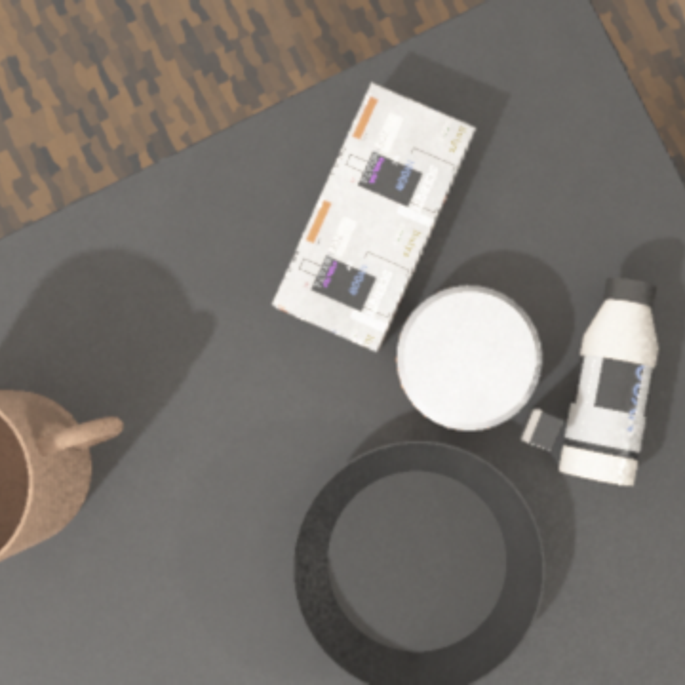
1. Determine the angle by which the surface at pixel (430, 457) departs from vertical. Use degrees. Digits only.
36
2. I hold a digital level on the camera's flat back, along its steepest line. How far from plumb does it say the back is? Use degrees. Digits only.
86
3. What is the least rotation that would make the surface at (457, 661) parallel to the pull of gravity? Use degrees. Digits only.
36
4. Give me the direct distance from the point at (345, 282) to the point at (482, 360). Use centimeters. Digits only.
9.3
